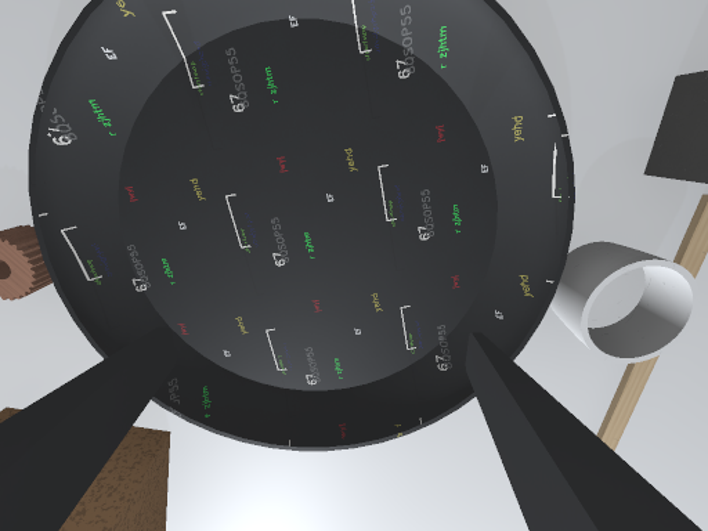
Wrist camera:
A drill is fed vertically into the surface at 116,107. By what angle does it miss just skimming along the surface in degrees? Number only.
59
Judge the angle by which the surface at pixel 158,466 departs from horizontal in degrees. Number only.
89
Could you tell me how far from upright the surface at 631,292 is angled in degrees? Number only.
90
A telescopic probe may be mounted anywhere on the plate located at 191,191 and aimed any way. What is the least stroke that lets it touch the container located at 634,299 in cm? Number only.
0.5
